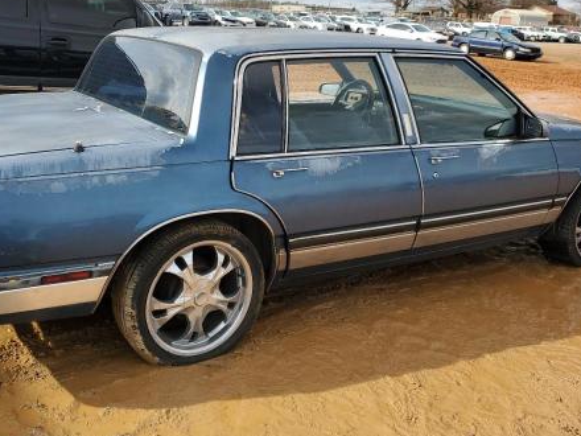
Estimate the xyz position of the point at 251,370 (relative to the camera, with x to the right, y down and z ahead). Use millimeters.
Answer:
(-185, 716, 3205)

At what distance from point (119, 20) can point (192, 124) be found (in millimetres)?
3885

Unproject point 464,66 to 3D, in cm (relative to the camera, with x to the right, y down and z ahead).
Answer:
(106, -92, 414)

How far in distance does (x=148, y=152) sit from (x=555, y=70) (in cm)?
2347

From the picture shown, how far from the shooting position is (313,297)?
4.04m

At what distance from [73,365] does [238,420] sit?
2.77ft

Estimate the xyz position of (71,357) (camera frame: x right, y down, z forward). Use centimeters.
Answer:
(-103, 66, 317)

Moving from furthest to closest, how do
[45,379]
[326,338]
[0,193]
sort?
[326,338] → [45,379] → [0,193]

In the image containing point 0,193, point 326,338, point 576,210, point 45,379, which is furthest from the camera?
point 576,210

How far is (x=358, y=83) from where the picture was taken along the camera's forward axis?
3.79m

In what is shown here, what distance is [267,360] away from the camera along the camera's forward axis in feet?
10.9

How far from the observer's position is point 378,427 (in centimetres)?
290

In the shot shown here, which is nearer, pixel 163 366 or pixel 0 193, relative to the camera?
pixel 0 193

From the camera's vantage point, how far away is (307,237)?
10.9 ft

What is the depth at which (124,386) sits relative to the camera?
2972 mm

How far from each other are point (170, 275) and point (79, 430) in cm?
75

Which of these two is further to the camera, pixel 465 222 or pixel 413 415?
pixel 465 222

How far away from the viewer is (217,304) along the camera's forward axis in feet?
10.5

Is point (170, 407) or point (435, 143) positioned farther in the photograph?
point (435, 143)

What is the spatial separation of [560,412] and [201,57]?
2.33 metres

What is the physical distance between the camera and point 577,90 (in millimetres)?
16678

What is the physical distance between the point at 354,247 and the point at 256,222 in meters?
0.62

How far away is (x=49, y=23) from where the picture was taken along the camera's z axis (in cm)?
602
